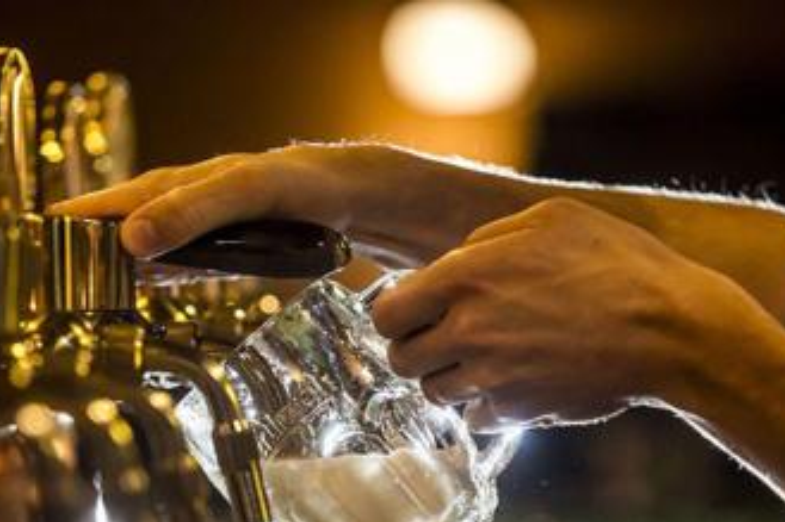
The mug handle located at x=471, y=411 is at a depth of 1.41 metres.
The physical length of the mug handle located at x=471, y=411 comes to roughly 0.10 metres.
The z-distance from the camera to the glass mug located at x=354, y=451 is 1.30 metres.
The distance from the mug handle located at x=471, y=411 to the glass mug located at x=354, y=451 is 0.13 metres.
